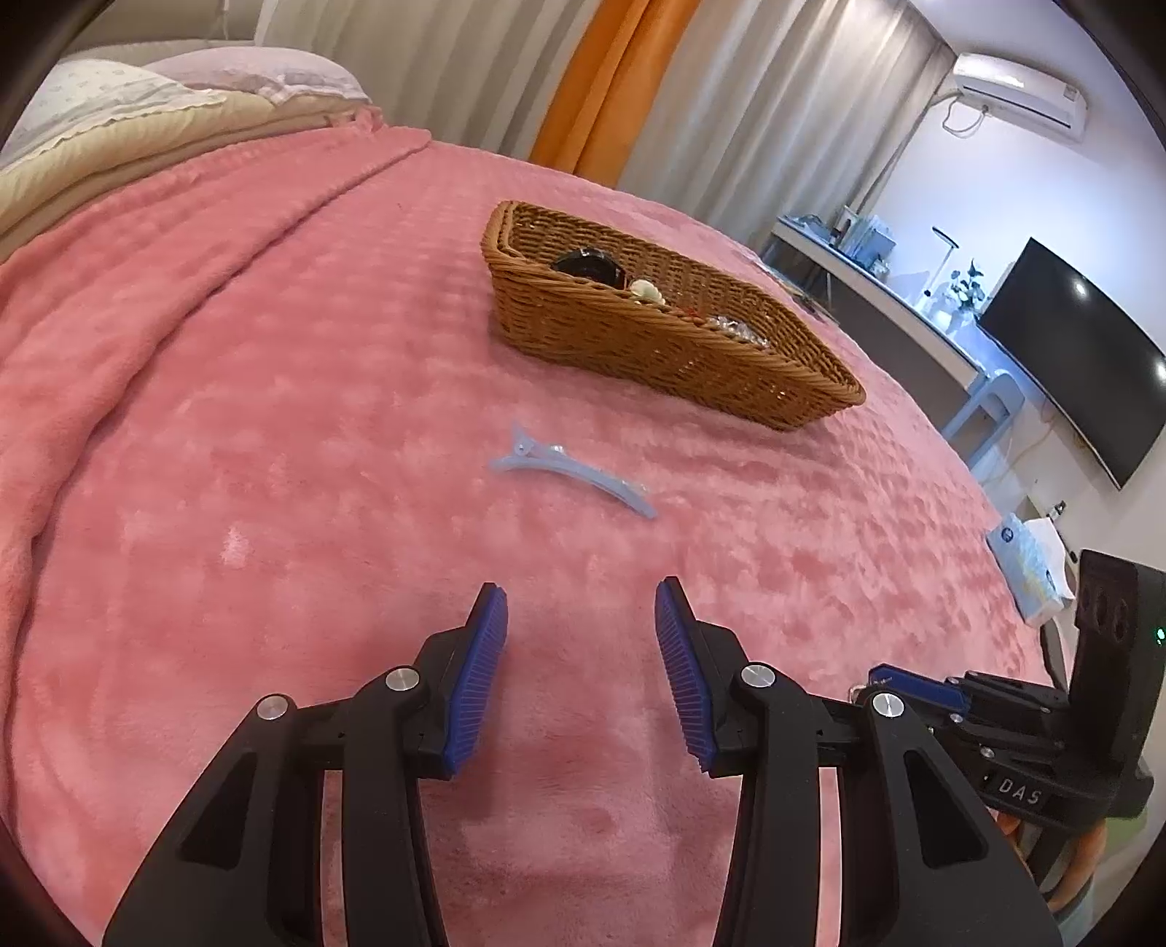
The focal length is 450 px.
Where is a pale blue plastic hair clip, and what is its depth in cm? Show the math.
Location: (569, 470)
Edges: (511, 450), (643, 493)
Span in the image = √((643 - 511)² + (493 - 450)²) = 139 px
Physical span ≈ 6.4 cm
Depth = focal length · physical span / span in the image = 450 · 6.4 / 139 = 20.7 cm
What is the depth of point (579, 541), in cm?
17.4
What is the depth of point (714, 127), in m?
1.552
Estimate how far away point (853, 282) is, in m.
1.490
